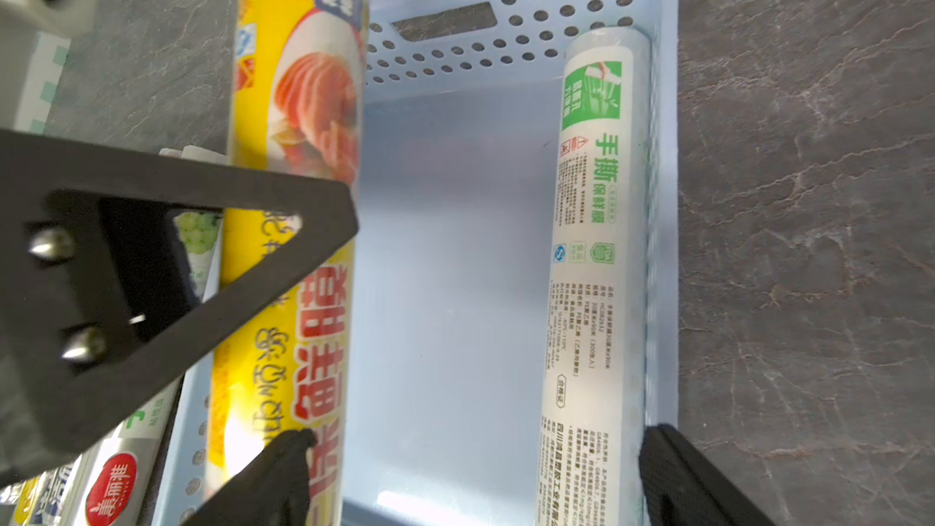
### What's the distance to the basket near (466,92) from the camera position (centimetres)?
29.8 cm or so.

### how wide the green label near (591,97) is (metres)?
Maybe 0.031 m.

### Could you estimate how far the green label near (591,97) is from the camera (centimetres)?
It's roughly 21.1 cm from the lens.

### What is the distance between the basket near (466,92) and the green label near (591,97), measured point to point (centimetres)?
Around 11.6 cm, point to point.

